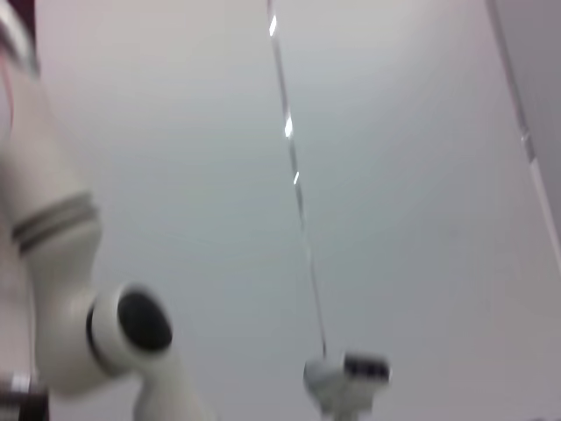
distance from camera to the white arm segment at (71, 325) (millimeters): 444
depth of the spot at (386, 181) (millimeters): 869
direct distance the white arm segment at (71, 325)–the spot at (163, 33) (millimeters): 608
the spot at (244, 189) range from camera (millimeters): 855
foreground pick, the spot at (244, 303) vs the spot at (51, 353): spot at (51, 353)
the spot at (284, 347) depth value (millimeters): 812
